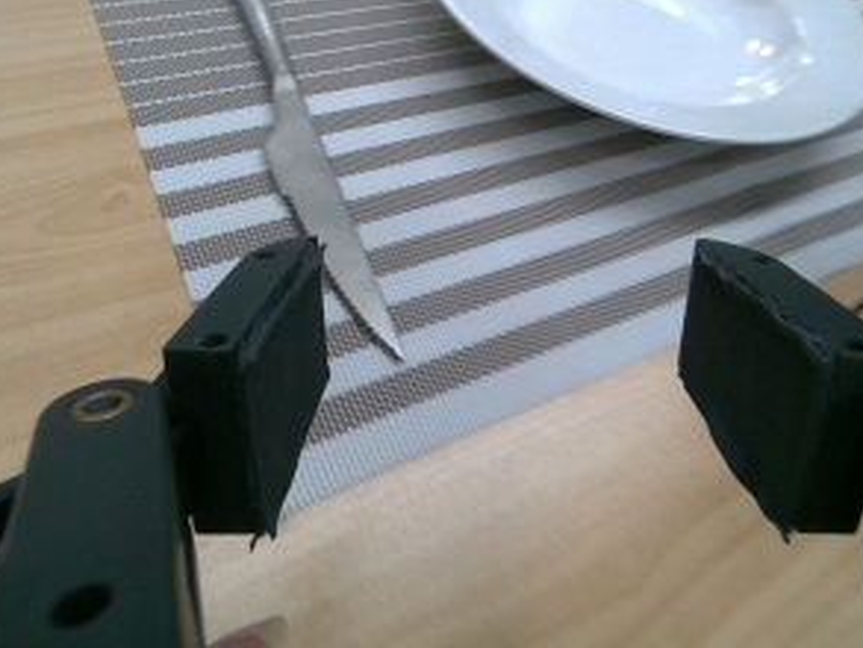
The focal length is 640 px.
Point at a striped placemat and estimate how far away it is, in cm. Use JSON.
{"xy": [549, 269], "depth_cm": 22.6}
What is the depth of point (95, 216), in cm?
20.6
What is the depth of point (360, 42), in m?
0.279
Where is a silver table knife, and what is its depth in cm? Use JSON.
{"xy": [298, 163], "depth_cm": 23.1}
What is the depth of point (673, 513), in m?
0.183
